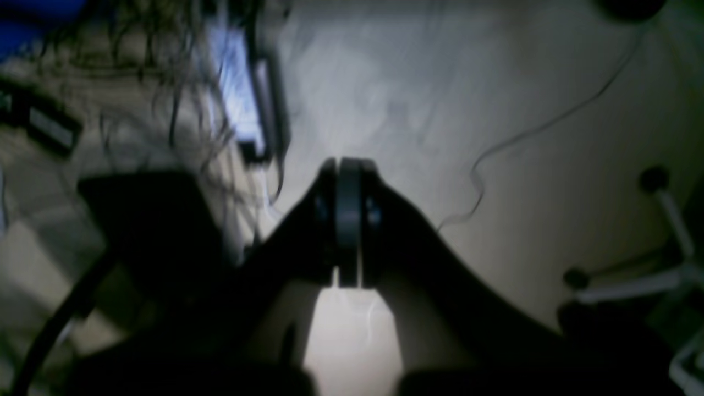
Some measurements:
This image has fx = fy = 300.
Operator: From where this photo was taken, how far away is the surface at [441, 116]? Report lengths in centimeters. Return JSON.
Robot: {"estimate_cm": 27.5}
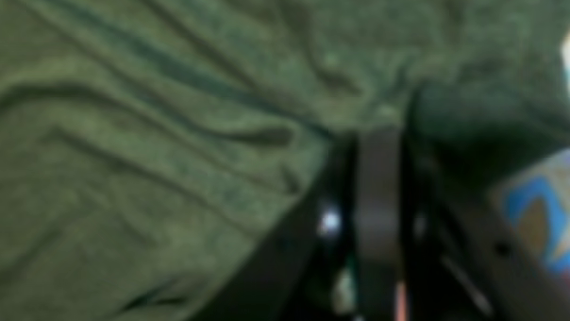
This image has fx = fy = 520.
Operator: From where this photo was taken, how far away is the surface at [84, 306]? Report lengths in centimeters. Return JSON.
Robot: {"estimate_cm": 27.0}
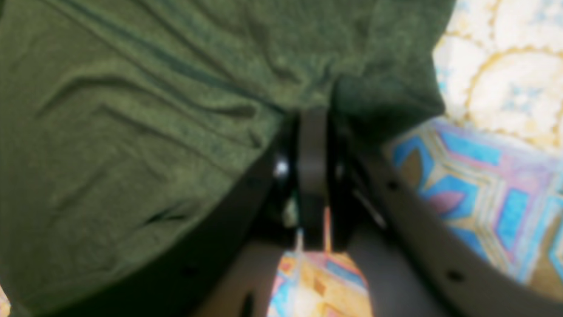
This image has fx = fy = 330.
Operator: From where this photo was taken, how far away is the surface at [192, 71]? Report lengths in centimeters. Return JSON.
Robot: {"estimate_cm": 19.8}
